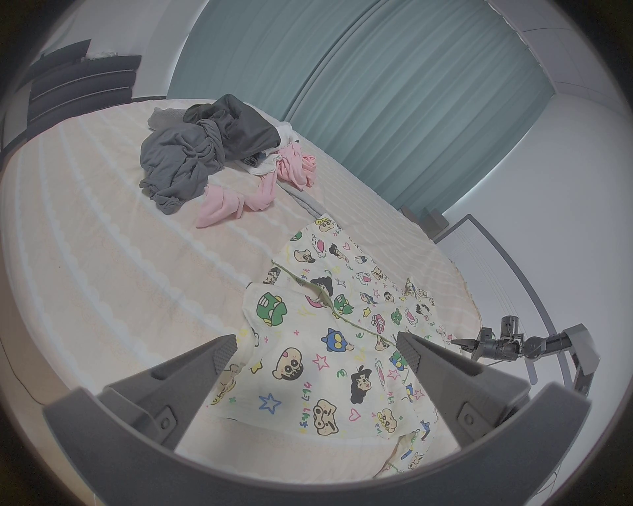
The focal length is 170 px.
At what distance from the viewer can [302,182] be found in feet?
1.562

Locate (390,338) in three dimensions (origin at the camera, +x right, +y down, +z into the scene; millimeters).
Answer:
(164, 188, 331)

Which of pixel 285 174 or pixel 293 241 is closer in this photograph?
pixel 293 241

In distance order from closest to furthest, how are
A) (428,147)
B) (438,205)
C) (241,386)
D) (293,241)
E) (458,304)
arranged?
(241,386) → (293,241) → (458,304) → (428,147) → (438,205)

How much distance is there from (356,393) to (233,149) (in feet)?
1.791

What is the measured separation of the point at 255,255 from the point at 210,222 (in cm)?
9.3

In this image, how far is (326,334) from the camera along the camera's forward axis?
0.253 m

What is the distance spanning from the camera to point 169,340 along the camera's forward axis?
13.8 centimetres

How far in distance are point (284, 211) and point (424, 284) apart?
63.7cm

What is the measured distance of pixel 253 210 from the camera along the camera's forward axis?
338mm

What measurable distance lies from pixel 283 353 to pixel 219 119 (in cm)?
48.5

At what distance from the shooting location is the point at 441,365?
0.050 metres

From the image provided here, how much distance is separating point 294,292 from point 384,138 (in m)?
1.510

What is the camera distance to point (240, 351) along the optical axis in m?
0.172

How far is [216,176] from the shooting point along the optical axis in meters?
0.335

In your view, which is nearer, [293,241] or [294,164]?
[293,241]

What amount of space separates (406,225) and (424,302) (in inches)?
27.81

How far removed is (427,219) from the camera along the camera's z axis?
1.521 m

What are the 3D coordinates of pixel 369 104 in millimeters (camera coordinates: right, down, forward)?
(431, -1175, 1055)

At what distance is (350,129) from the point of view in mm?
1213

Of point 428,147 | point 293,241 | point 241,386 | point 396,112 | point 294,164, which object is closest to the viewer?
point 241,386

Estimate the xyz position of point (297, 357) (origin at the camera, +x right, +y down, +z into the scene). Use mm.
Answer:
(-24, 143, 209)

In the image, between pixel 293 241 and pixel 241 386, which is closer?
pixel 241 386
